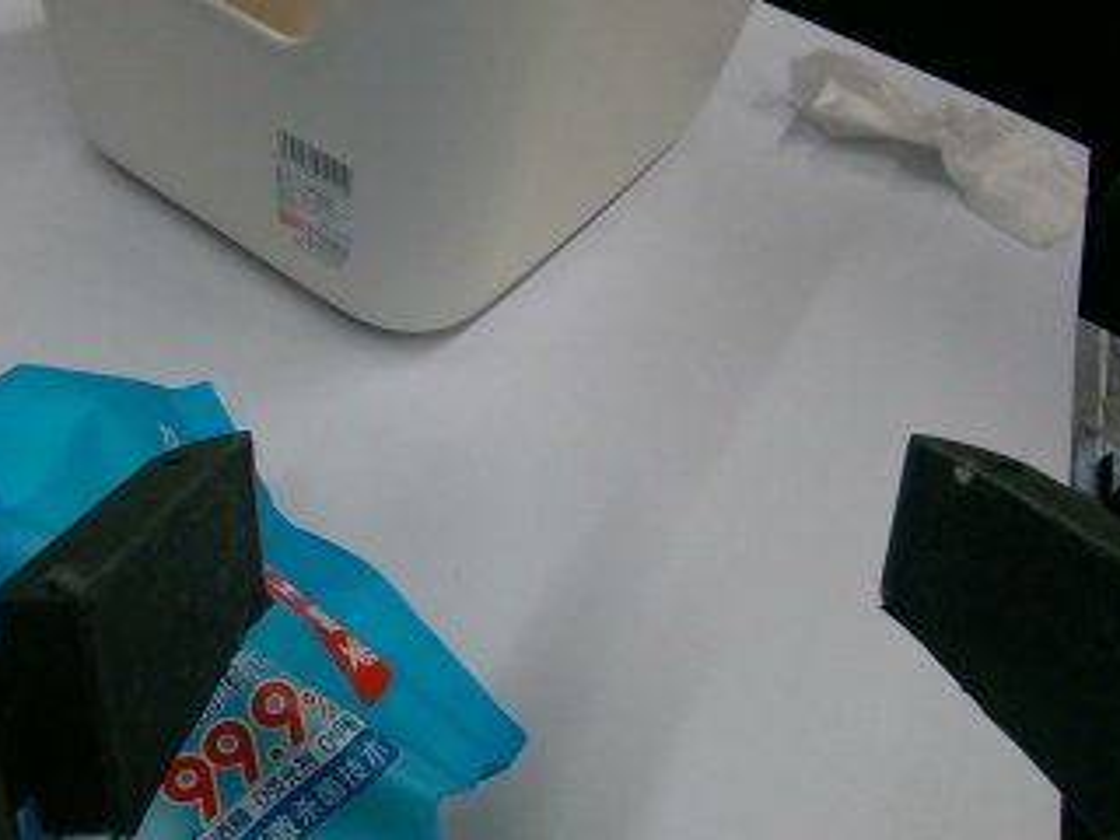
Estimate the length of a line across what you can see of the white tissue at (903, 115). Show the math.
Physical size ≈ 17.0 cm
Endpoints: (798, 57), (1080, 213)
Apparent size = √((1080 - 798)² + (213 - 57)²) = 322 px
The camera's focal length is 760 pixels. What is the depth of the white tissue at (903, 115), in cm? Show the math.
Distance = focal length · physical size / apparent size = 760 · 17.0 / 322 = 40.1 cm
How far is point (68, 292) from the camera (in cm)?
22.9
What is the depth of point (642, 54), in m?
0.23
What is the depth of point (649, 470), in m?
0.24
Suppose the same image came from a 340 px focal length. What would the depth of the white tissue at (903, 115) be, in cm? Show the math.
Distance = focal length · physical size / apparent size = 340 · 17.0 / 322 = 18.0 cm
